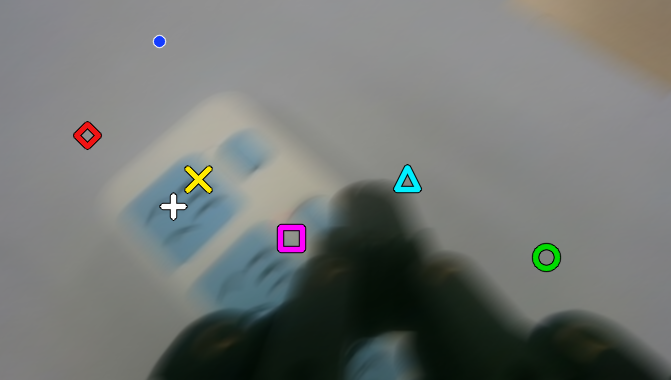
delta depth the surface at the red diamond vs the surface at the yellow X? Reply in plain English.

Depth-wise, the surface at the red diamond exceeds the surface at the yellow X by 3.7cm.

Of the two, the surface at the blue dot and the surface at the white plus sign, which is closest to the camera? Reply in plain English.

Depth-wise, of the surface at the blue dot and the surface at the white plus sign, the nearer is the surface at the white plus sign.

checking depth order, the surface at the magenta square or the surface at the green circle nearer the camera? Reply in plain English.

Between the surface at the magenta square and the surface at the green circle, the one closer to the camera is the surface at the magenta square.

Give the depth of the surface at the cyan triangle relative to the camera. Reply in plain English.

The surface at the cyan triangle lies at roughly 17.3cm from the camera.

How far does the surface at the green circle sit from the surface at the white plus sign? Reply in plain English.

Taking depth into account, the surface at the white plus sign and the surface at the green circle are 16.9cm apart.

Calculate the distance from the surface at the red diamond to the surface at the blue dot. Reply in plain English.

The Euclidean distance from the surface at the red diamond to the surface at the blue dot measures 6.5cm.

